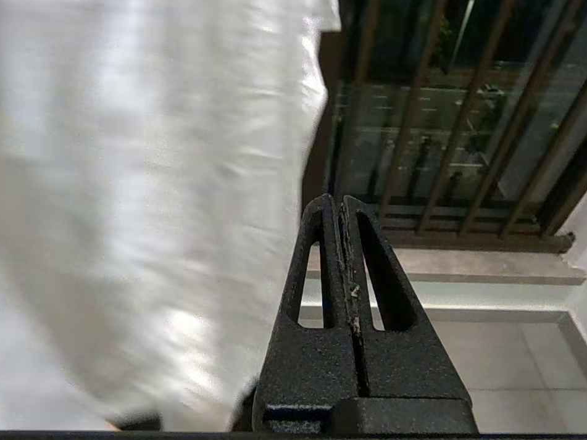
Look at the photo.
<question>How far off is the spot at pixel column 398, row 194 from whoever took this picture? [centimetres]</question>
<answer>Maybe 107.4 cm.</answer>
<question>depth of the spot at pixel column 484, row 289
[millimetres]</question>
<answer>The spot at pixel column 484, row 289 sits about 1210 mm away.</answer>
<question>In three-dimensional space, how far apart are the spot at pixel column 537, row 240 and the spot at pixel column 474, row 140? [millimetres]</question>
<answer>That's roughly 418 mm.</answer>
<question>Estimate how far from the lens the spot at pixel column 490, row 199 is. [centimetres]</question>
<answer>About 110.0 cm from the camera.</answer>
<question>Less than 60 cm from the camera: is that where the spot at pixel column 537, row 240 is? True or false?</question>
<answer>False</answer>
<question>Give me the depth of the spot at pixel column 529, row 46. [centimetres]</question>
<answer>I'd say 80.2 cm.</answer>
